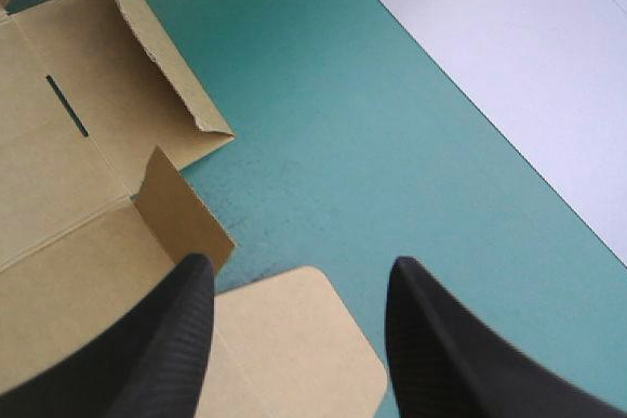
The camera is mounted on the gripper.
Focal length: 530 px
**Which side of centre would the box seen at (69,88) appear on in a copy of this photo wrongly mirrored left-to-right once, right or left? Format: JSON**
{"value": "right"}

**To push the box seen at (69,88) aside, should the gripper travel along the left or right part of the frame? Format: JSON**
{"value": "left"}

